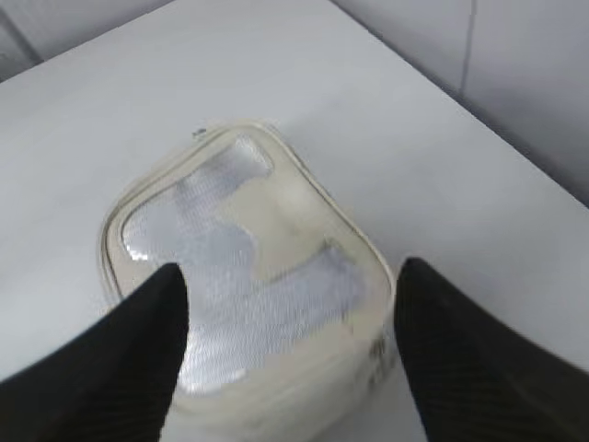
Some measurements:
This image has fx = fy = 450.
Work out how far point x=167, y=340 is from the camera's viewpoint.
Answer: 10.4 cm
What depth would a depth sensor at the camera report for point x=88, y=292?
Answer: 41.0 cm
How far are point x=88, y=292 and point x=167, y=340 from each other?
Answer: 34.7 cm
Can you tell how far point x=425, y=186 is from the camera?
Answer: 38.9 cm
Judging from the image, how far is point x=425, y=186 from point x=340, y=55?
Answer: 19.4 cm
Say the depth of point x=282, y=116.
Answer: 46.8 cm
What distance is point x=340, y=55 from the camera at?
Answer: 49.8 cm
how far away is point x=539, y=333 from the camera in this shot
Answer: 30.9 cm
